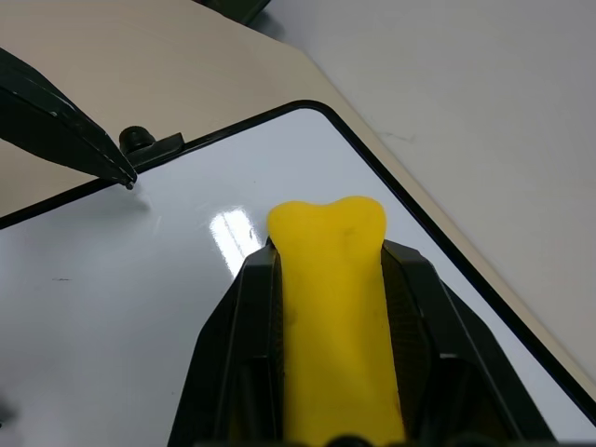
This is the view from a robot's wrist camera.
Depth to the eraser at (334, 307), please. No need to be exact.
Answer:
That's 9 cm.
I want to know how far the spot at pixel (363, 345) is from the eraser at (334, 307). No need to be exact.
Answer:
Roughly 1 cm.
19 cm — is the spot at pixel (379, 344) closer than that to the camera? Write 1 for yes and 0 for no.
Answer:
1
